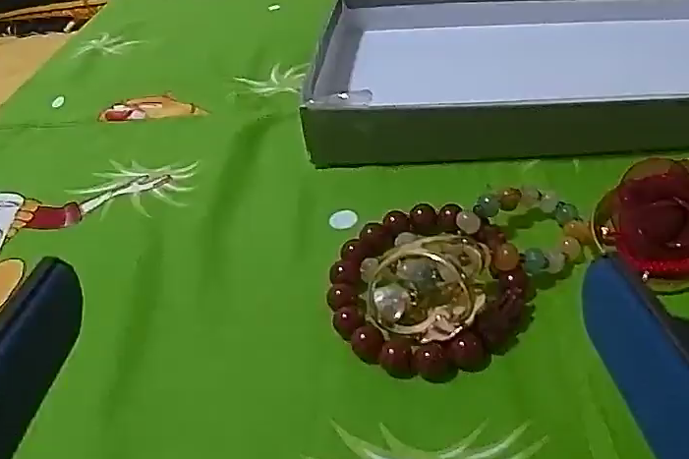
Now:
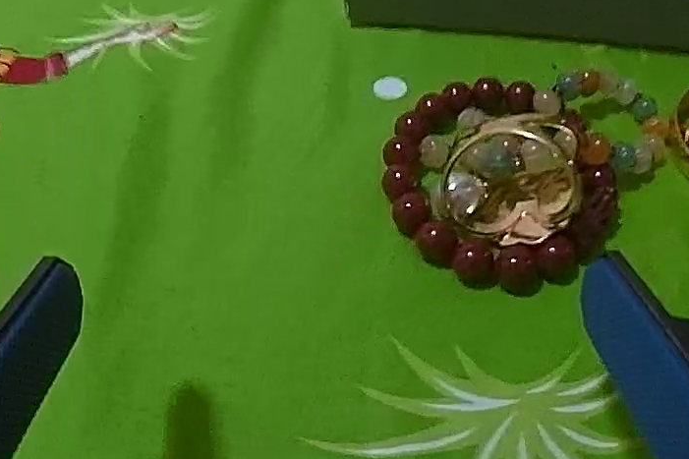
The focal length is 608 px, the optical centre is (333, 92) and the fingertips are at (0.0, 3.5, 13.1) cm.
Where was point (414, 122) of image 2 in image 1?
[355, 248]
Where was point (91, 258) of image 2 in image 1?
[101, 371]
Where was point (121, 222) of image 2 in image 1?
[123, 343]
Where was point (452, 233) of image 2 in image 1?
[380, 335]
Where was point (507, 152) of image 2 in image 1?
[426, 268]
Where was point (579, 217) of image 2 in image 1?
[484, 317]
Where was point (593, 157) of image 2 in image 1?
[504, 265]
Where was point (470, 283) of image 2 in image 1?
[394, 374]
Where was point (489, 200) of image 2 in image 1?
[418, 306]
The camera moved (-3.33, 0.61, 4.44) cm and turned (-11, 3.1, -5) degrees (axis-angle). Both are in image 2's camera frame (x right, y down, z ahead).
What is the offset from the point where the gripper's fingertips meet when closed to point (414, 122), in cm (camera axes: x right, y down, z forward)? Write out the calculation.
Same point in image 1: (355, 248)
Lens distortion: small
Corrected for the turn = (355, 248) rotated by (11, -3.1, 5) degrees = (314, 128)
Parallax in x = 314 − 414 = -100 px
Pixels from centre = 314 − 333 = -19 px
Depth = (focal length × move right − pixels from centre × move ahead) ÷ parallax = (608 × (-3.33) − (-19) × 4.44) ÷ (-100) = (-2024.64 − (-84.36)) ÷ (-100) = -1940.28 ÷ (-100) = 19.4 cm
Right of the camera = (x − centre x) × depth ÷ focal length = (414 − 333) × 19.4 ÷ 608 = 2.6 cm
Down from the camera = (y − centre y) × depth ÷ focal length = (122 − 92) × 19.4 ÷ 608 = 1.0 cm
Offset = (right, down, depth) − fingertips = (2.6, 1.0, 19.4) − (0.0, 3.5, 13.1) = (2.6, -2.5, 6.3) cm
Between the fingers? no
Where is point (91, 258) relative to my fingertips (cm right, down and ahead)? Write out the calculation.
Same point in image 1: (101, 371)
Lens distortion: too large to triangulate
Depth ≈ 16.2 cm
Right of the camera ≈ -7.0 cm
Down from the camera ≈ 4.8 cm
Offset = (right, down, depth) − fingertips = (-7.0, 4.8, 16.2) − (0.0, 3.5, 13.1) = (-7.0, 1.3, 3.1) cm
Between the fingers? no
